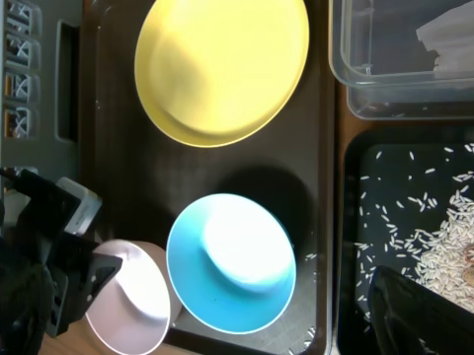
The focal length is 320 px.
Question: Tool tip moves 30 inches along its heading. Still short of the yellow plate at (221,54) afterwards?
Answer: no

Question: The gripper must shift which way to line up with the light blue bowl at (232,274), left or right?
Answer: With respect to the fingers, the light blue bowl at (232,274) is located on the right.

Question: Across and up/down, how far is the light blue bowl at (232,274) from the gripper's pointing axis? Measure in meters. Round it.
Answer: To line the gripper up with the light blue bowl at (232,274) in its own frame, it should move 0.03 meters to the right and 0.15 meters down.

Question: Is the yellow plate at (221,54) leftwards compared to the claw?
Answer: no

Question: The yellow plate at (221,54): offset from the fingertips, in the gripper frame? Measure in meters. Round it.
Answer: The fingertips will meet the yellow plate at (221,54) after a gripper-frame move of 0.01 meters to the right, 0.05 meters up and 0.27 meters forward.

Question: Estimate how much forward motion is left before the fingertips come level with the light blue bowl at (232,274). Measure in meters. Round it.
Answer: Moving straight along its axis, the tool tip reaches the level of the light blue bowl at (232,274) after 0.18 meters.

